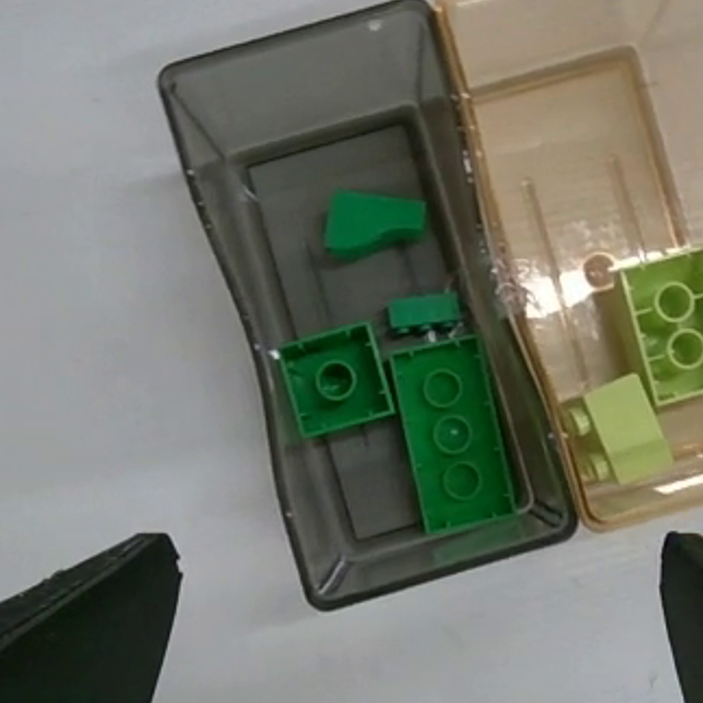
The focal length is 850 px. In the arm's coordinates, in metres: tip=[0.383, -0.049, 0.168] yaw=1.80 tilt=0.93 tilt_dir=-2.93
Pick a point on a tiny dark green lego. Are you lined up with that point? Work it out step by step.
Tiny dark green lego: pixel (364, 223)
Going straight down, the gripper lands at: (422, 521)
Gap right in the image ≈ -0.019 m
Gap up in the image ≈ 0.101 m
Image right, in the arm's axes = (cos(yaw), sin(yaw)) = (cos(1.80), sin(1.80)) = (-0.227, 0.974)
Image up, in the arm's axes = (-sin(yaw), cos(yaw)) = (-0.974, -0.227)
Move = gap right × image right + gap up × image up = -0.019 × (-0.227, 0.974) + 0.101 × (-0.974, -0.227) = (-0.094, -0.041) m
New position = tip + move = (0.383, -0.049) + (-0.094, -0.041) = (0.289, -0.090) m
Distance to move = √((-0.094)² + (-0.041)²) = 0.103 m
Lined up (within 0.02 m)? 0.103 ≥ 0.02, so no
